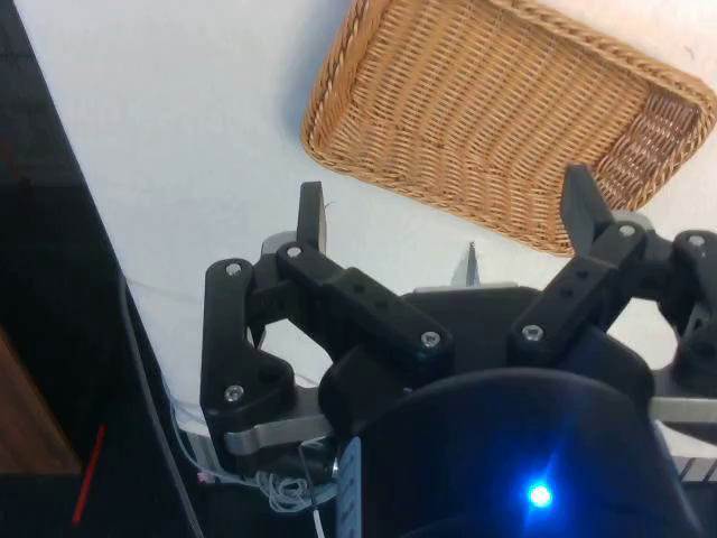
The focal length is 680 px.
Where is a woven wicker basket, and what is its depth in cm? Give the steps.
Location: (482, 90)
Opposite edges: (333, 46), (672, 177)
Apparent size = √((672 − 333)² + (177 − 46)²) = 363 px
Actual size ≈ 29.7 cm
Distance = focal length × actual size / apparent size = 680 × 29.7 / 363 = 55.6 cm
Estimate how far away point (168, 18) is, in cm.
54.4
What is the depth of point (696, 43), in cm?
55.0
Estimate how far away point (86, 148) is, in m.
0.63
